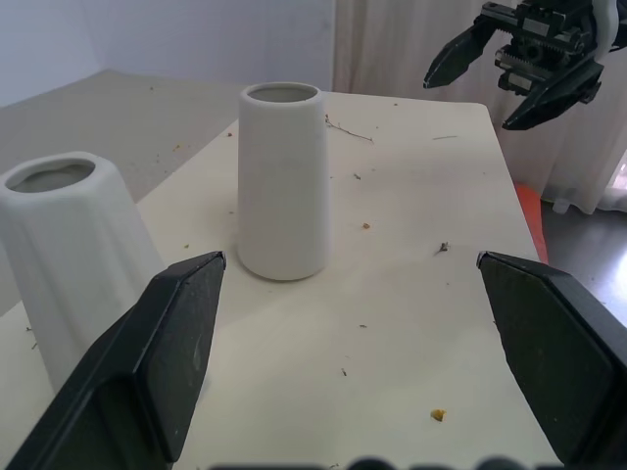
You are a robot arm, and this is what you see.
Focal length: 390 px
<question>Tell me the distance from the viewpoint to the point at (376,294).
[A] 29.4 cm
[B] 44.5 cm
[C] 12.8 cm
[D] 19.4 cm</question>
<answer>A</answer>
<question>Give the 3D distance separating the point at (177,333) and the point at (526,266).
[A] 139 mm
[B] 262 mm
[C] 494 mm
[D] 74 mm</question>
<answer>D</answer>
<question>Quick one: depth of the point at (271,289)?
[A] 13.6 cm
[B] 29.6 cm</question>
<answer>B</answer>
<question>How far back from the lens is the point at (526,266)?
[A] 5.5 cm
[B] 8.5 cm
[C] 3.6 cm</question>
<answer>B</answer>
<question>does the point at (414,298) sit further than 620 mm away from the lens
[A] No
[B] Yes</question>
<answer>A</answer>
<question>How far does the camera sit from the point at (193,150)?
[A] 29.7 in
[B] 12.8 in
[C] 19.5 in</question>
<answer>C</answer>
